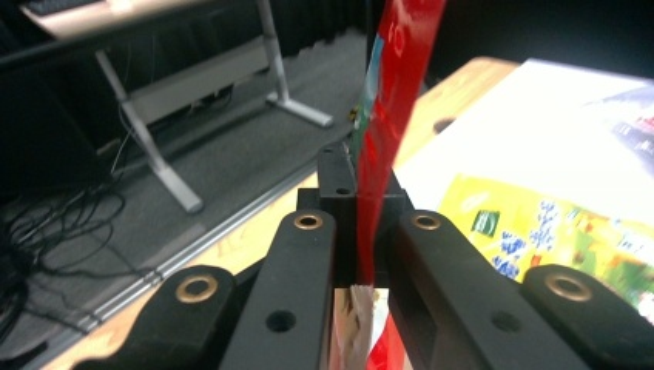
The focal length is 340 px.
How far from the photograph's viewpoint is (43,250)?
1269 millimetres

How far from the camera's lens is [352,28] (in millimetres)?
2671

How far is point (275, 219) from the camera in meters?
0.39

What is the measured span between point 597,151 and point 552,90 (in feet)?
0.50

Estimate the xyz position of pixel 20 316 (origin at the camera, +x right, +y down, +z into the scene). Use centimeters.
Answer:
(-97.9, 42.0, 106.5)

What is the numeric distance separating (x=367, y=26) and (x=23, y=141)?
1395 mm

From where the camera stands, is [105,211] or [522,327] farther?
[105,211]

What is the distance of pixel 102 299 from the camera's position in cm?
107.9

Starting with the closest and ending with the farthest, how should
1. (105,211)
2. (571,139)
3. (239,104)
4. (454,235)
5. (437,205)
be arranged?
(454,235) → (437,205) → (571,139) → (105,211) → (239,104)

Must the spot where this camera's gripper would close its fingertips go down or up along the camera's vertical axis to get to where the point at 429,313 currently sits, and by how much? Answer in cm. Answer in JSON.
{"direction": "down", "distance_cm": 2.9}

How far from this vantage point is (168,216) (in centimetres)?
133.5

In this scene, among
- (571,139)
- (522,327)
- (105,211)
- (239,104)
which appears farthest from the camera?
(239,104)

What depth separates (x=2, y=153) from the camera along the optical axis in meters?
1.22

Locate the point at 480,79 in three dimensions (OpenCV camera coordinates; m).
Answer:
(0.263, -0.183, 0.573)

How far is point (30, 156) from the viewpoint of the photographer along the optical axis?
126.2 centimetres

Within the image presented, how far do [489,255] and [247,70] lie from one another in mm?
1638

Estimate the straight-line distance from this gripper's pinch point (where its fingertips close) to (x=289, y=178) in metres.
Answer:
1.34

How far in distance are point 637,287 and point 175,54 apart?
192.8 centimetres

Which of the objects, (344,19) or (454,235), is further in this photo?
(344,19)

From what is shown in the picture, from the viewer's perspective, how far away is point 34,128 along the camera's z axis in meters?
1.20

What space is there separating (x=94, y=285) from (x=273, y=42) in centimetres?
130.8

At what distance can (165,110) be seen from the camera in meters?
1.47

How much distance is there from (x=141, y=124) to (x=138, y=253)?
1.804 ft

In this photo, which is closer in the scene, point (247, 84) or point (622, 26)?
point (622, 26)

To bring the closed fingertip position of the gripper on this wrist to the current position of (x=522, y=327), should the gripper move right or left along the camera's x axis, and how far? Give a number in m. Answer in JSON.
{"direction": "right", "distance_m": 0.024}

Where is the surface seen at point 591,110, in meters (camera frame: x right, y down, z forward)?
(0.356, -0.101, 0.447)

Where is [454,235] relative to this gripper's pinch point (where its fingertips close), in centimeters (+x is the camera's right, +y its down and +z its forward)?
(2.3, 1.5, -3.5)
